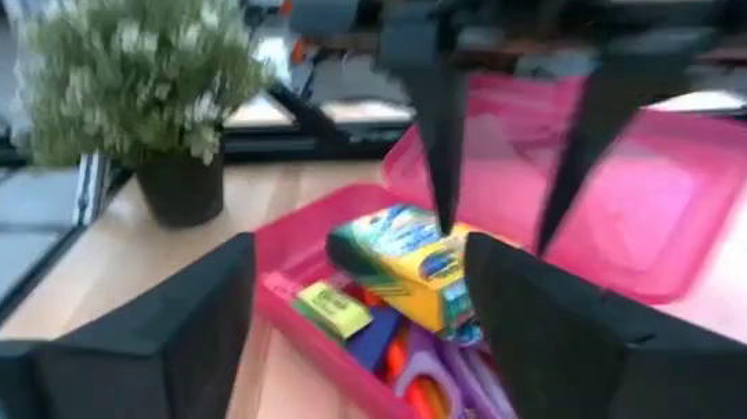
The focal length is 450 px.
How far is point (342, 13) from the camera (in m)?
0.179
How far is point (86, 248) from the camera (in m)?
0.371
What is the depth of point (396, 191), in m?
0.350
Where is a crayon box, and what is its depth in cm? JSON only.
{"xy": [404, 266], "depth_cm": 24.8}
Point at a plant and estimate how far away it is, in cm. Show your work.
Position in the image: (141, 73)
Edge pixels: (29, 52), (257, 52)
Span in the image = 257 - 29 = 228 px
True span: about 14.9 cm
Depth = focal length * true span / span in the image = 450 * 14.9 / 228 = 29.4 cm
